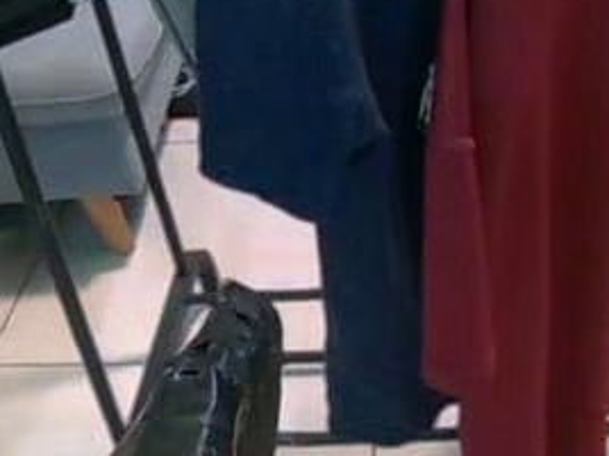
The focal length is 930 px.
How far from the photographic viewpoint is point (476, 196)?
529 millimetres

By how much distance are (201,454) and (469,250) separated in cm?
47.9

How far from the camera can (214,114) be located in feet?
1.692

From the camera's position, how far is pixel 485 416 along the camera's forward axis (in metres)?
0.671

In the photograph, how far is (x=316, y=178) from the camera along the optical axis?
522 mm

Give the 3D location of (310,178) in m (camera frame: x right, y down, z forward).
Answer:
(0.003, -0.028, 0.523)

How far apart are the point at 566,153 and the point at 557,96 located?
0.042 m

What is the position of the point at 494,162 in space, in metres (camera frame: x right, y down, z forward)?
(0.110, -0.038, 0.529)

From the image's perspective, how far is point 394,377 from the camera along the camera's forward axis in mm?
665

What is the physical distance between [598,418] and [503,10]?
1.237ft

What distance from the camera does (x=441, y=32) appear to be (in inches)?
19.34

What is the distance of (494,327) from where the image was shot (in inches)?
23.47

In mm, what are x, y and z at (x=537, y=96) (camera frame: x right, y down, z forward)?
(132, -75, 517)

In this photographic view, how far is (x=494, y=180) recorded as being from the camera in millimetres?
536

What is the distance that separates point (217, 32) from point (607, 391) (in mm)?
413

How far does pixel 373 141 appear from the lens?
51.2 centimetres

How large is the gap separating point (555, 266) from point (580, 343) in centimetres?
7.9
